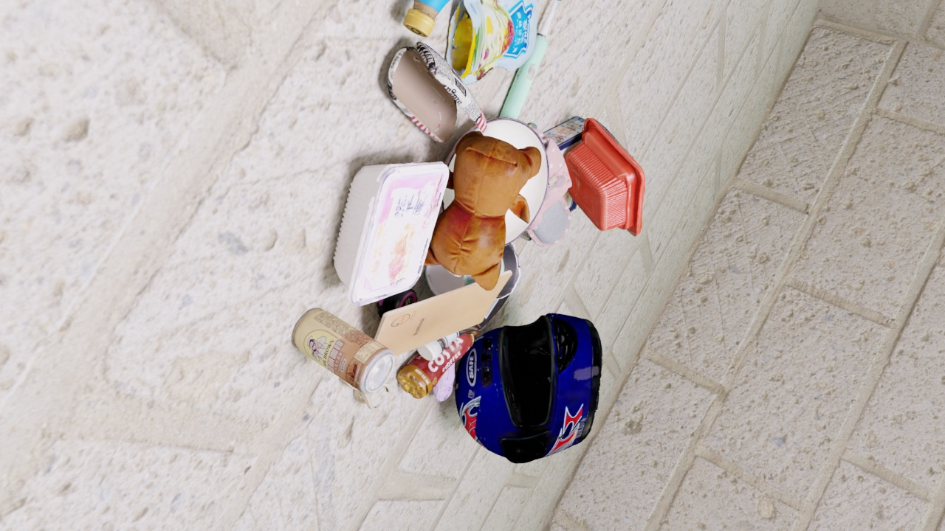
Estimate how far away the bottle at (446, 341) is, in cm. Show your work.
Endpoints: (418, 353), (511, 291)
Physical size ≈ 18.2 cm
Apparent size = √((511 − 418)² + (353 − 291)²) = 112 px
Focal length ≈ 680 px
Distance from the camera = focal length × physical size ÷ apparent size = 680 × 18.2 ÷ 112 = 110.5 cm
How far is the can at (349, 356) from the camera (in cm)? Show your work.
Endpoints: (296, 322), (387, 379)
Physical size ≈ 12.6 cm
Apparent size = √((387 − 296)² + (379 − 322)²) = 107 px
Distance from the camera = focal length × physical size ÷ apparent size = 680 × 12.6 ÷ 107 = 80.1 cm
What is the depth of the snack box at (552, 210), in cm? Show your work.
Endpoints: (567, 119), (547, 244)
Physical size ≈ 22.8 cm
Apparent size = √((567 − 547)² + (244 − 119)²) = 127 px
Distance from the camera = focal length × physical size ÷ apparent size = 680 × 22.8 ÷ 127 = 122.1 cm
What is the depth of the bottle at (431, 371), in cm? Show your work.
Endpoints: (469, 332), (408, 393)
Physical size ≈ 14.2 cm
Apparent size = √((469 − 408)² + (393 − 332)²) = 86 px
Distance from the camera = focal length × physical size ÷ apparent size = 680 × 14.2 ÷ 86 = 112.3 cm
